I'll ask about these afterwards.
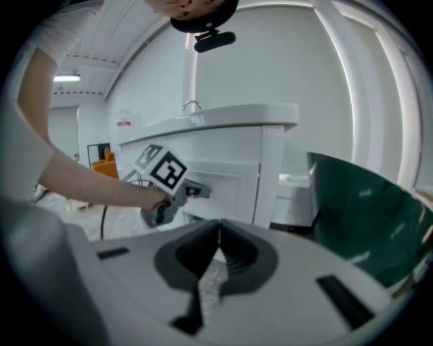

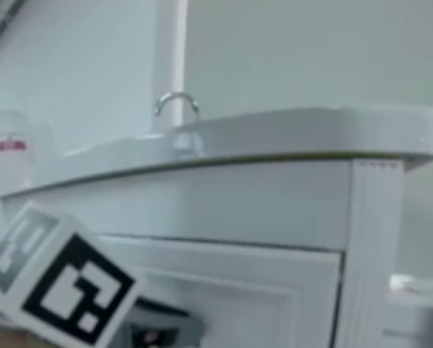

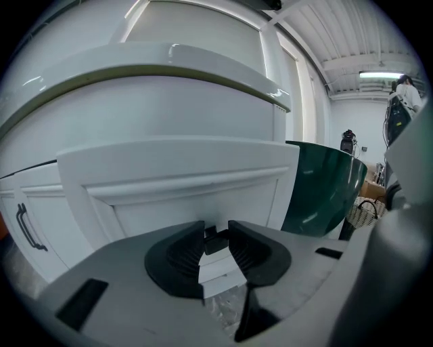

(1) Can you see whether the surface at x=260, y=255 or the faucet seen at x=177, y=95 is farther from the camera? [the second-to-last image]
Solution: The faucet seen at x=177, y=95
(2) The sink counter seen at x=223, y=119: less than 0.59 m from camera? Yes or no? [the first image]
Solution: Yes
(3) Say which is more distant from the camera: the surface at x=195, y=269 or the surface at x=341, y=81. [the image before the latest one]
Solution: The surface at x=341, y=81
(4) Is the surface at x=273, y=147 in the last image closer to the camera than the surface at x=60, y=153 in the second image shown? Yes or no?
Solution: Yes
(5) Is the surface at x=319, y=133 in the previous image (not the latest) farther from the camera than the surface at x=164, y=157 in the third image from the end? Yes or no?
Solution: Yes
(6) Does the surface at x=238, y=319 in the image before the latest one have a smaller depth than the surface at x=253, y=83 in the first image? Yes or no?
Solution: Yes
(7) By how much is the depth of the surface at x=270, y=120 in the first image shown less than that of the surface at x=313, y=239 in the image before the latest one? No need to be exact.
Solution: 0.04 m
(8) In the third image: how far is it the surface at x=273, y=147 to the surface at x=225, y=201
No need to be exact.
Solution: ~0.08 m
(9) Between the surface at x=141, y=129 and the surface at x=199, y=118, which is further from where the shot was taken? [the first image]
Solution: The surface at x=141, y=129
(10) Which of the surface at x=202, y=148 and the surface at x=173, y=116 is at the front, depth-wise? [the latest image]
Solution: The surface at x=202, y=148
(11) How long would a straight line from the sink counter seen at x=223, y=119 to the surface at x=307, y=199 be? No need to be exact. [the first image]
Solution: ~0.84 m
